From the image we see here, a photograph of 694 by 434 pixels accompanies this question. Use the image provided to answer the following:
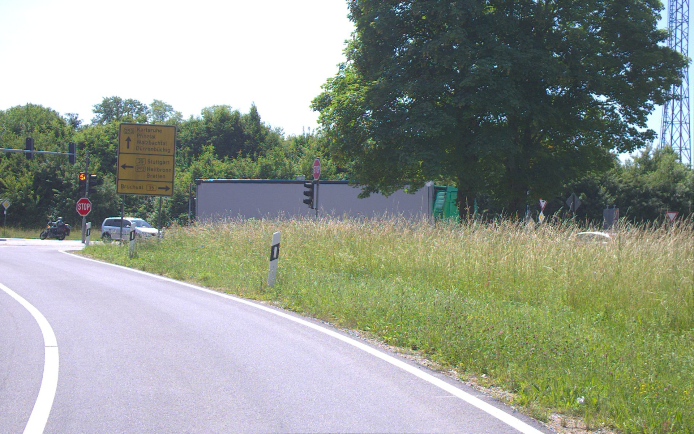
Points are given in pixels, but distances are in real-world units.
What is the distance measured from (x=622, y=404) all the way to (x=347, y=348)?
13.8 ft

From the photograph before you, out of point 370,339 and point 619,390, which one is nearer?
point 619,390

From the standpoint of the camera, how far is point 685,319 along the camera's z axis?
1356 centimetres

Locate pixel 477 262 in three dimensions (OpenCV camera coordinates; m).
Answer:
(2.14, 0.79, 19.98)

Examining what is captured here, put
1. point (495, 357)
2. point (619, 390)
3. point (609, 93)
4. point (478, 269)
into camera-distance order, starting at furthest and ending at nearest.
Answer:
point (609, 93) > point (478, 269) > point (495, 357) > point (619, 390)

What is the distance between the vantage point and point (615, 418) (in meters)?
8.70

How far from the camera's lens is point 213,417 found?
8604mm

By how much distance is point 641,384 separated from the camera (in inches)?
380

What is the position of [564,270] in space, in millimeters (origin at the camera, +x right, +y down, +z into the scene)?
(3049, 795, 17222)

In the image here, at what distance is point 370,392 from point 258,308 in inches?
299

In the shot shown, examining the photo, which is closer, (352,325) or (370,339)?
(370,339)

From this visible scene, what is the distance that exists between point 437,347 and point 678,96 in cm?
3279

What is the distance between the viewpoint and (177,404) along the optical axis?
9117mm

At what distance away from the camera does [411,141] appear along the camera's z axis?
37614mm

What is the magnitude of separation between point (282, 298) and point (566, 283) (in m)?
4.52

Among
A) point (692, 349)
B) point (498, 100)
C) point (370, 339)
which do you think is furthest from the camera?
point (498, 100)

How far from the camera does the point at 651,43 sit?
4237 cm

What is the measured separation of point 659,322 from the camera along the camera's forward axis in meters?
13.9

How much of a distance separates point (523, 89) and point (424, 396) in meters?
28.4

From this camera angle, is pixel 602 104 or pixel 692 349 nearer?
pixel 692 349

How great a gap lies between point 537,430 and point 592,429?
2.05 feet

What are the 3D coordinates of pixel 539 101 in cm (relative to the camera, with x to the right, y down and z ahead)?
(605, -345, 3854)

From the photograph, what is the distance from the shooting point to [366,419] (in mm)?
8576
